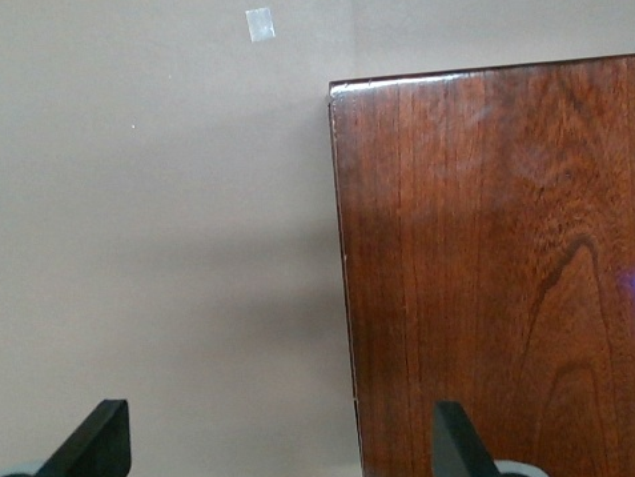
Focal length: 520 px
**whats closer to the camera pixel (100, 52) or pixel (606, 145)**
pixel (606, 145)

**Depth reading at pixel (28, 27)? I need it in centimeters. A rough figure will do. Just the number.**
50

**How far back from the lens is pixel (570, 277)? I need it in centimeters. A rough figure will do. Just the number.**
34

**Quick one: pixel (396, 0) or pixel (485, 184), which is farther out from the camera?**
pixel (396, 0)

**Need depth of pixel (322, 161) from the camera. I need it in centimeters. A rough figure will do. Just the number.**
53

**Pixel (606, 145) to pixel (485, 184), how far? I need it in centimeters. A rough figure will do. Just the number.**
8

